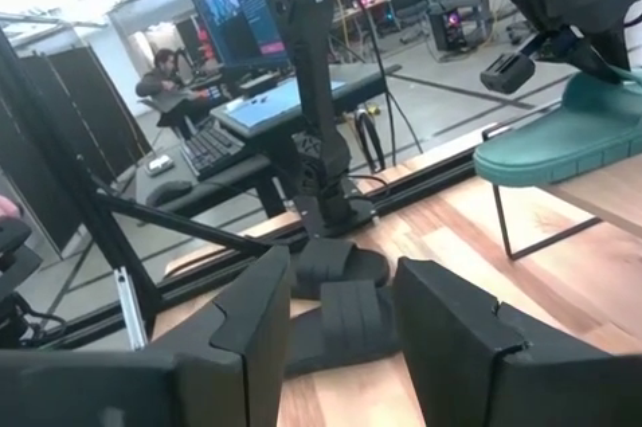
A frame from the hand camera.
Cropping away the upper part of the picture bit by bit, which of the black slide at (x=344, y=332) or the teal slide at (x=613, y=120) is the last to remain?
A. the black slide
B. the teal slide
A
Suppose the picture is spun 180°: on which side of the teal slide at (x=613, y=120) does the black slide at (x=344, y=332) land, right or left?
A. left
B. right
B
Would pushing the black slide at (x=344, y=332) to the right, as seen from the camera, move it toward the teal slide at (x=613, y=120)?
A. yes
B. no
A
